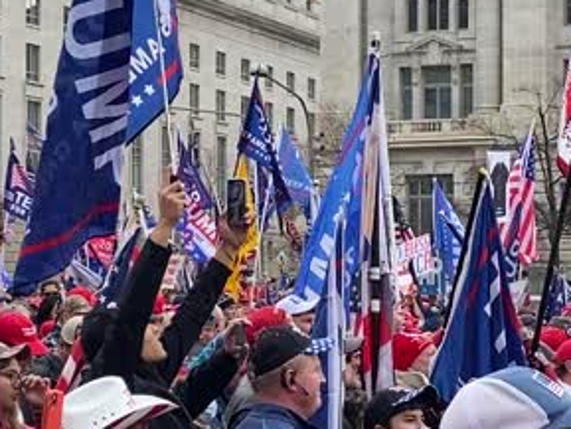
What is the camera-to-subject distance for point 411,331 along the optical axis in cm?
1307

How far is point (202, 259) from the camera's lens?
21.2m

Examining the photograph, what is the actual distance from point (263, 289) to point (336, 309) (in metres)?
18.5

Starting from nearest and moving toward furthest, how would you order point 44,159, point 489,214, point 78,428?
point 78,428 < point 44,159 < point 489,214

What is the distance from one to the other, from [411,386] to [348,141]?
185cm

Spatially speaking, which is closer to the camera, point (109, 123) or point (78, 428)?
point (78, 428)

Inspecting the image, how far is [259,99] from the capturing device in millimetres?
19328

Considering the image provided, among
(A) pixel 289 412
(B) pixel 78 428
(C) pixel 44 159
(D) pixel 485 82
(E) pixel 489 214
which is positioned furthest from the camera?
(D) pixel 485 82

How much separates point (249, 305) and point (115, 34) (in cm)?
857

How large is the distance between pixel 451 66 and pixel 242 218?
2265 inches

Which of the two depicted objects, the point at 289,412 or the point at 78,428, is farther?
the point at 289,412

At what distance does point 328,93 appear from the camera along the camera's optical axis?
218ft

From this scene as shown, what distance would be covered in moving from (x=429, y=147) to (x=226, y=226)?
187 ft

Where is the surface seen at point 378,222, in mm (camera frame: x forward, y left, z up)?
(10720, -559, -48)

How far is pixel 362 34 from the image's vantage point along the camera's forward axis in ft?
217

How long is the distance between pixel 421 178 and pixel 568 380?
181 feet

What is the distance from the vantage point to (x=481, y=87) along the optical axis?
63959 mm

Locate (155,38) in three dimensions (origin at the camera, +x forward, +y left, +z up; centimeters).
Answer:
(832, 60, 82)

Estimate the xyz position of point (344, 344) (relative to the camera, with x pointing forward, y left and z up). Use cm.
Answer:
(991, -33, -73)

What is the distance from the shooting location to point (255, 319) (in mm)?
9718

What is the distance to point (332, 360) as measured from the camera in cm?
839

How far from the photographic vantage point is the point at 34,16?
246 feet

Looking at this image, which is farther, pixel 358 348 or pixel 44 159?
pixel 358 348
